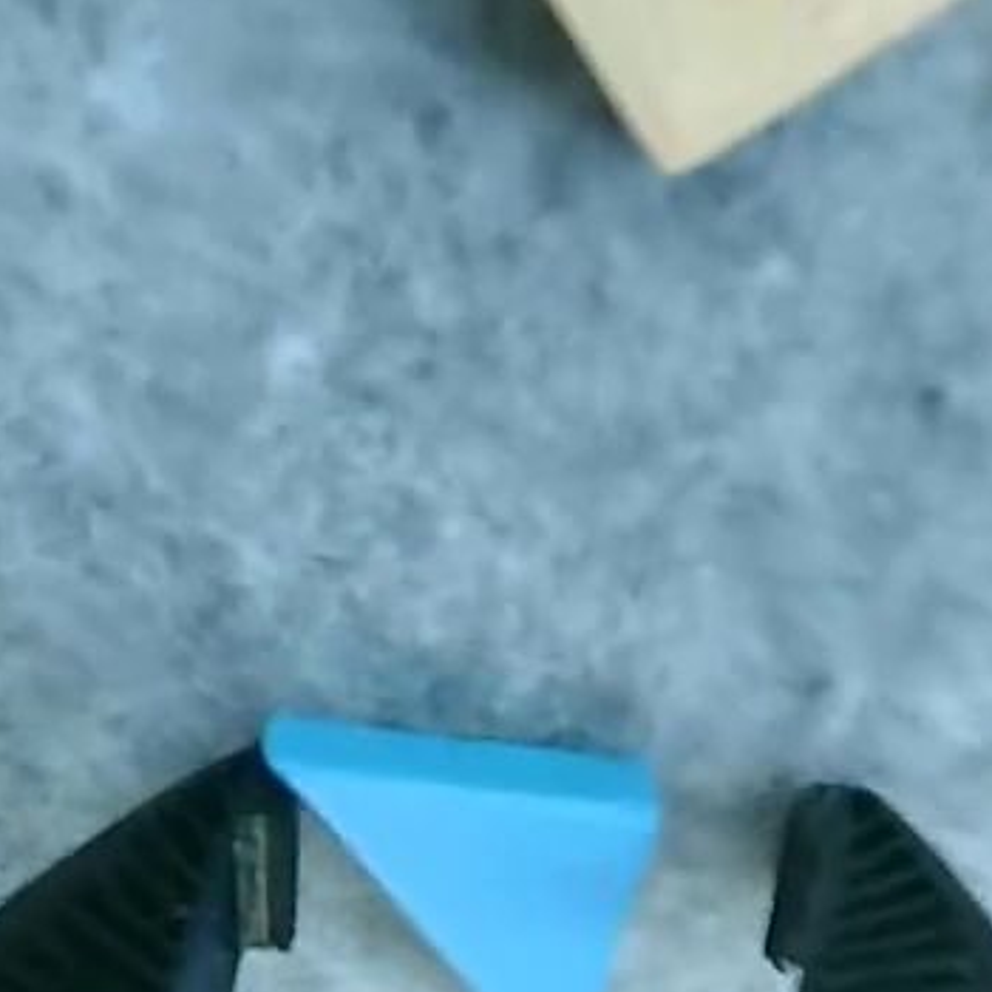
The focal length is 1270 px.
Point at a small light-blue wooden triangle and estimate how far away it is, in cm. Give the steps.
Position in the image: (497, 854)
Edges: (406, 915), (587, 752)
Apparent size = √((587 − 406)² + (915 − 752)²) = 244 px
Actual size ≈ 2.2 cm
Depth = focal length × actual size / apparent size = 1270 × 2.2 / 244 = 11.5 cm
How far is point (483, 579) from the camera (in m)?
0.105
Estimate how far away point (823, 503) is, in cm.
10.1
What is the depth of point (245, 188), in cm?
9.2
